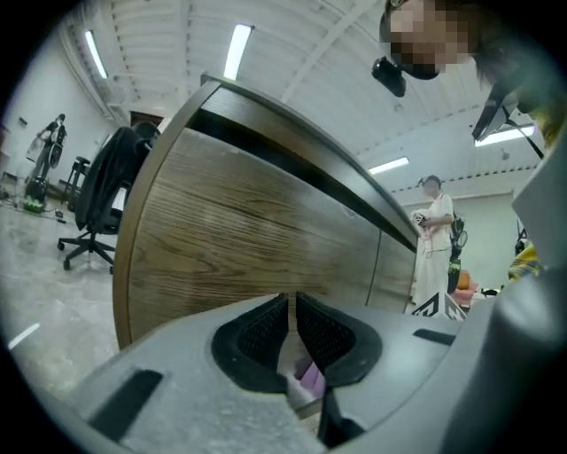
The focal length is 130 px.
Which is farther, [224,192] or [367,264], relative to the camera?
[367,264]

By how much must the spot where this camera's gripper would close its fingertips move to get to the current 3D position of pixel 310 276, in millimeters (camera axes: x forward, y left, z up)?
(54, -20, -9)

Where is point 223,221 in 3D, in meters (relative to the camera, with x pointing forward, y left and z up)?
(0.115, 0.059, 0.005)

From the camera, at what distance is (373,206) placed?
23.9 centimetres

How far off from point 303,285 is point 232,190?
0.13 metres

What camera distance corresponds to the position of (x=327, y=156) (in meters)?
0.18

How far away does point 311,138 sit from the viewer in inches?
6.55

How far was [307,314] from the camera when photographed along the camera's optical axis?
0.09 m

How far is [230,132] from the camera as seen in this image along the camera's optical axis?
12.5 cm

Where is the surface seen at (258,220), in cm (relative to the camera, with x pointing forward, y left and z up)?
(13.2, 3.0, 0.7)

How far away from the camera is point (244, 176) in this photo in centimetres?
12.5

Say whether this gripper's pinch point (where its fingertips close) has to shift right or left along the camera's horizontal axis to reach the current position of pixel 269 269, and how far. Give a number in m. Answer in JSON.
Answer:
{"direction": "left", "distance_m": 0.027}

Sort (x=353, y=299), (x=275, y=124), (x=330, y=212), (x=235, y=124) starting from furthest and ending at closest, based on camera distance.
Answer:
(x=353, y=299) → (x=330, y=212) → (x=275, y=124) → (x=235, y=124)

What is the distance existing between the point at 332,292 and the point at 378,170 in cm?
309.7

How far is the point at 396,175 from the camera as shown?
2.73 m

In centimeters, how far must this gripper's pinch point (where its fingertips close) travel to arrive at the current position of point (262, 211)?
8.1

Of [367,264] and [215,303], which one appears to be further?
[367,264]

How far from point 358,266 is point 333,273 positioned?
66mm

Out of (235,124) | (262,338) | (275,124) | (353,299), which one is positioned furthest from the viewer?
(353,299)

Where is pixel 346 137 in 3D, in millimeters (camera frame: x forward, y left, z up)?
(2251, -1161, 1768)

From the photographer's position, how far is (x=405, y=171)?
2489mm

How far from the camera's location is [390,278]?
0.30 m

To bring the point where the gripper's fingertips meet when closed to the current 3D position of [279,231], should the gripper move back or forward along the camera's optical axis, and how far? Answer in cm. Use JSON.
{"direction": "forward", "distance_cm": 3.3}

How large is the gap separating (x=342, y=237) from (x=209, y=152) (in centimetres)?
19.9

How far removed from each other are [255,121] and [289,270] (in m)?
0.18

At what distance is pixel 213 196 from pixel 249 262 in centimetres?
7.1
